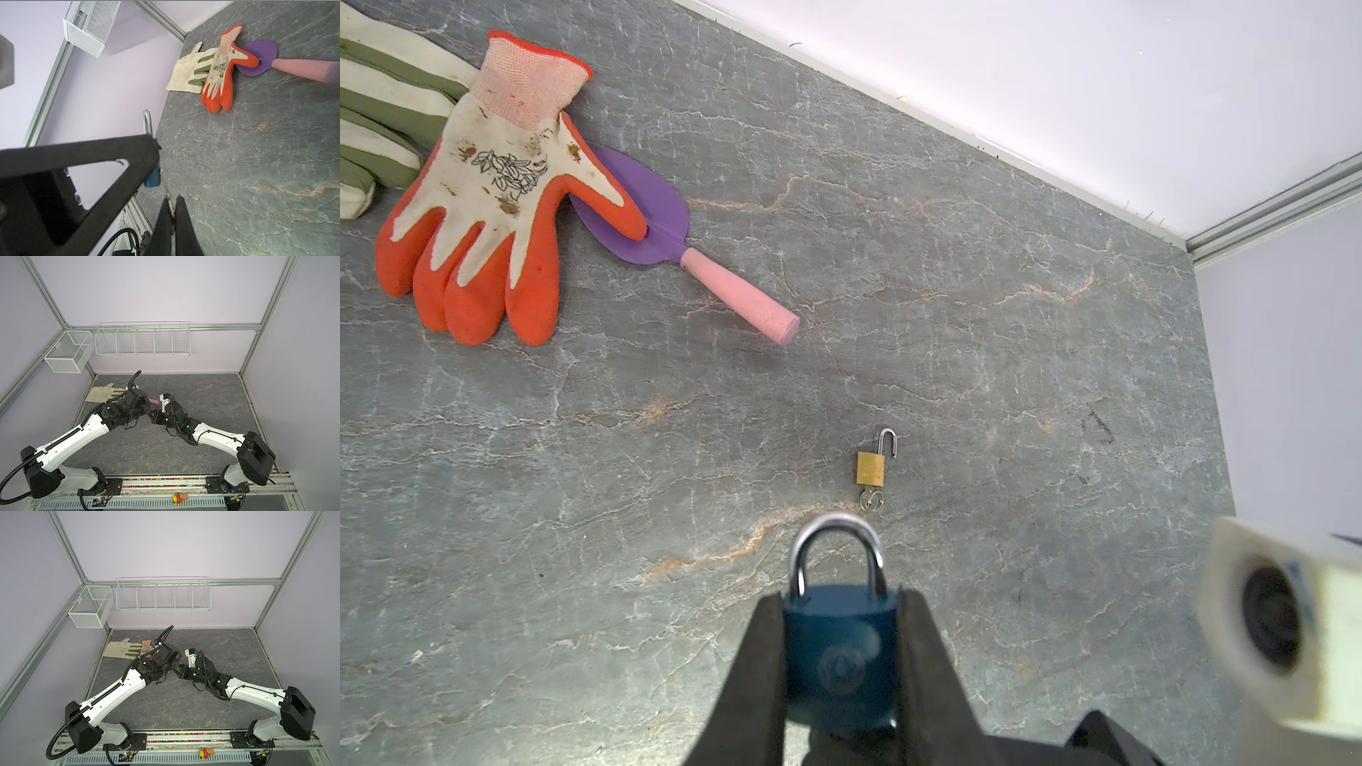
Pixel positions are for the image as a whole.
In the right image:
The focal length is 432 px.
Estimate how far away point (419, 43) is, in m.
0.30
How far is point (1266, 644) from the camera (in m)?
0.09
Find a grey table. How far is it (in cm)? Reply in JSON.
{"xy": [1006, 332], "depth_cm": 46.2}
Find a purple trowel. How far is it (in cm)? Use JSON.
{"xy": [734, 292], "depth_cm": 32.9}
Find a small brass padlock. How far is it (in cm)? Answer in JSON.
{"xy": [871, 468], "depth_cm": 35.4}
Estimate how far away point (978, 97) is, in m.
0.50
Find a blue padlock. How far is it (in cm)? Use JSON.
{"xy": [839, 656], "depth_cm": 7.6}
